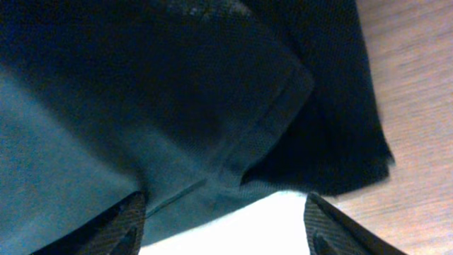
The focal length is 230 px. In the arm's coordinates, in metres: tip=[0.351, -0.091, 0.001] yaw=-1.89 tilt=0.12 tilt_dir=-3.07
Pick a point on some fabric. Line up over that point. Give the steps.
Fabric: pixel (194, 102)
Spot straight below the gripper: (223, 196)
Error right in the picture ≈ -0.010 m
Error up in the picture ≈ 0.046 m
Picture right, in the arm's axes = (cos(yaw), sin(yaw)) = (cos(-1.89), sin(-1.89)) = (-0.314, -0.949)
Picture up, in the arm's axes = (-sin(yaw), cos(yaw)) = (0.949, -0.314)
Move = error right * picture right + error up * picture up = -0.010 * (-0.314, -0.949) + 0.046 * (0.949, -0.314) = (0.047, -0.005) m
Goal = tip + move = (0.351, -0.091) + (0.047, -0.005) = (0.398, -0.096) m
Distance to move = sqrt(0.047^2 + (-0.005)^2) = 0.047 m
Already lined up (within 0.02 m)? 0.047 >= 0.02, so no
